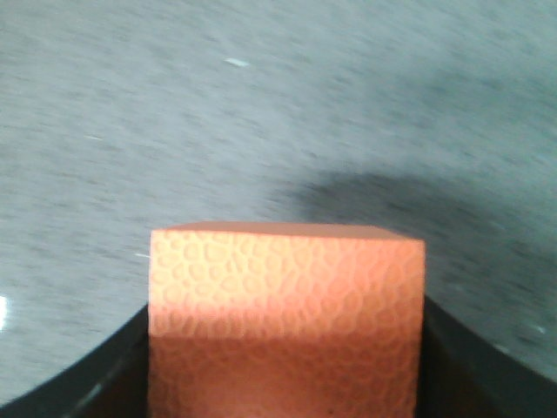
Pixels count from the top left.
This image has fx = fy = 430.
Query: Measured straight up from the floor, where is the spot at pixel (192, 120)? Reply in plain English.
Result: It's 0.0 inches up.
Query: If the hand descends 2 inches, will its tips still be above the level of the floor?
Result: yes
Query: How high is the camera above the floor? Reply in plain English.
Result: The camera is at 8.3 inches.
